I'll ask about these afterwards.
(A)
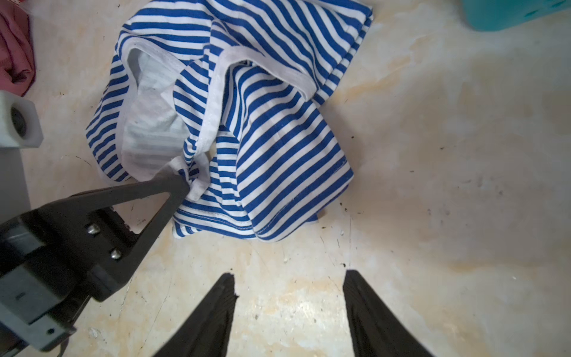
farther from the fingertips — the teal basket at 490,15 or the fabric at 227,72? the teal basket
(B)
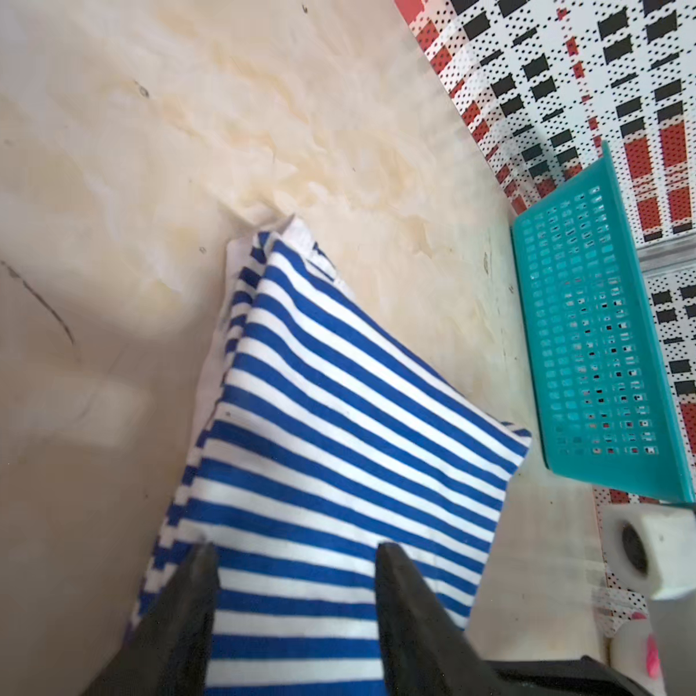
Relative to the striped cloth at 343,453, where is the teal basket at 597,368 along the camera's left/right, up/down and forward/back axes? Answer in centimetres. right: 27.4 cm, up: 1.7 cm, forward: 22.6 cm
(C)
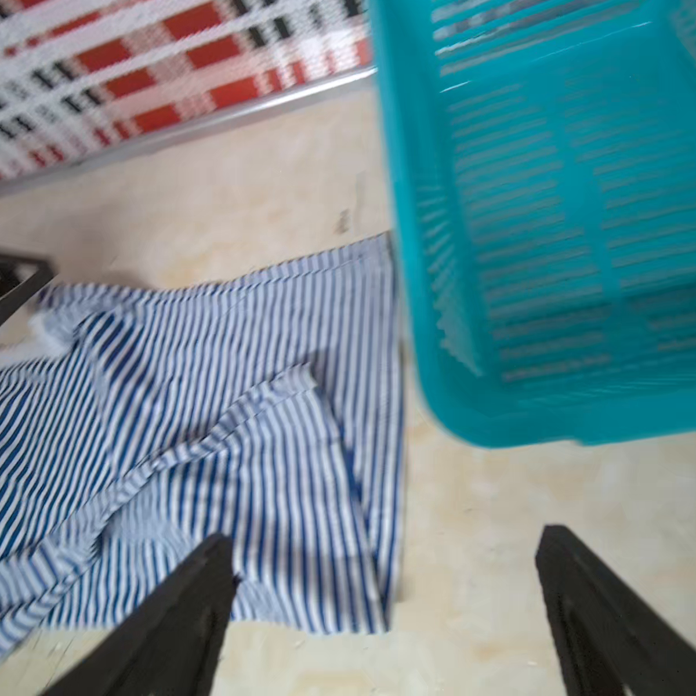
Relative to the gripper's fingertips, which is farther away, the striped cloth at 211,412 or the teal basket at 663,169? the teal basket
